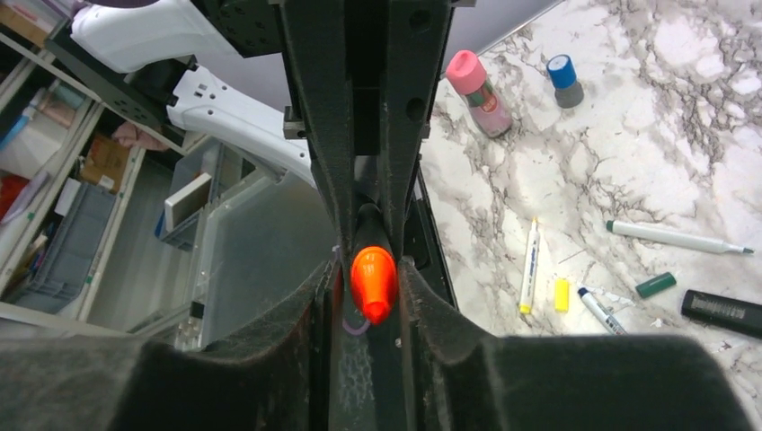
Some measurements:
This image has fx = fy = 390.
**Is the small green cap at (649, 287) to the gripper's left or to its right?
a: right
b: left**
a

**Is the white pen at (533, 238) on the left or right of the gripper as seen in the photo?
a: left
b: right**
b

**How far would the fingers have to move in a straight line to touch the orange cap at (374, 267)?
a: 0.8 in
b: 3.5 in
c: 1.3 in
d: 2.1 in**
a

